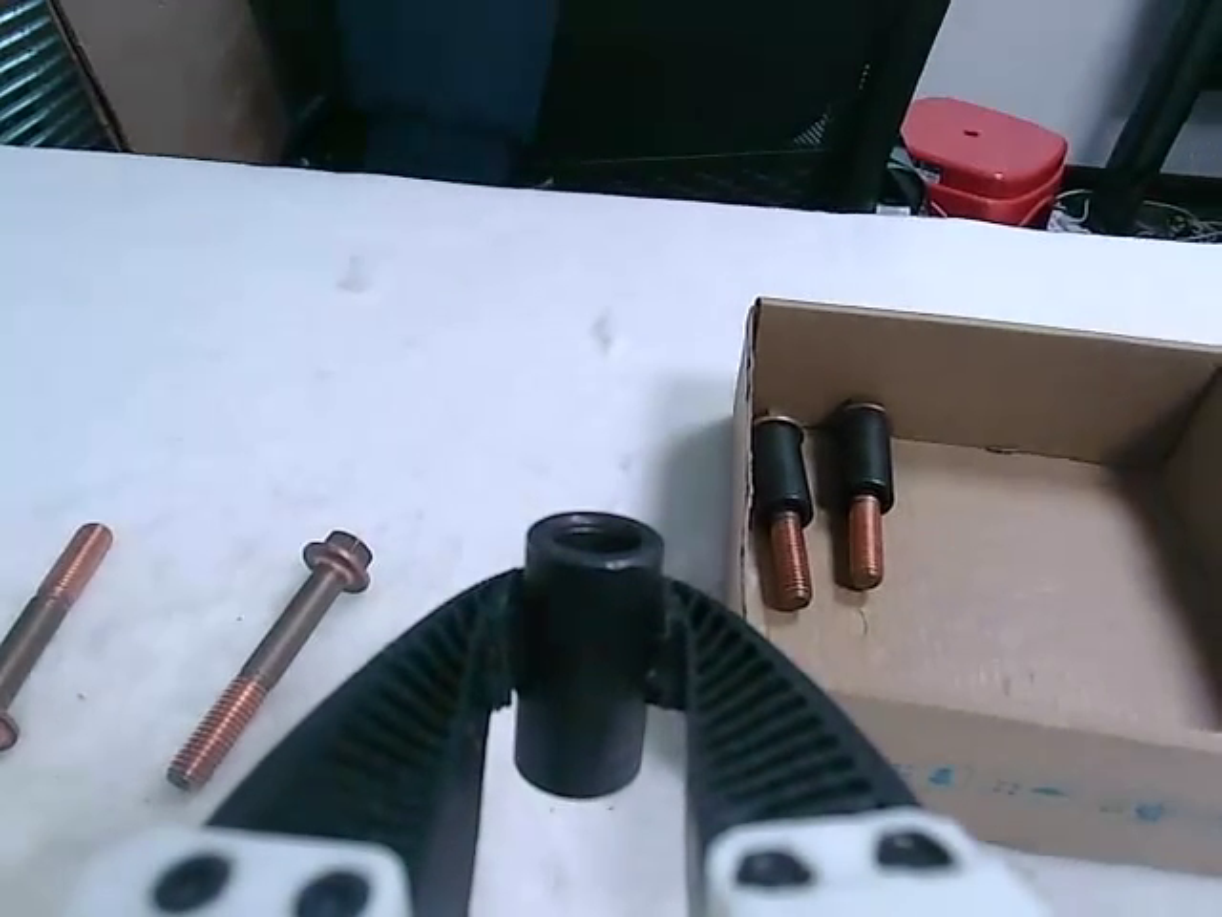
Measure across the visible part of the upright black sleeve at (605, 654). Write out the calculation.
Physical span ~ 2.4 cm
Edge pixels: (510, 658), (684, 651)
Span in pixels = sqrt((684 - 510)**2 + (658 - 651)**2) = 174 px
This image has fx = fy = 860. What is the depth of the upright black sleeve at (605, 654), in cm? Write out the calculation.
Distance from the camera = focal length * physical span / span in pixels = 860 * 2.4 / 174 = 11.9 cm
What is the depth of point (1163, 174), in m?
1.987
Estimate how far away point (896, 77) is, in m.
0.724
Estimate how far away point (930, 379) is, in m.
0.295
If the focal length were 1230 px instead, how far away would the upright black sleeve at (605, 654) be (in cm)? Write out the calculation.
Distance from the camera = focal length * physical span / span in pixels = 1230 * 2.4 / 174 = 17.0 cm
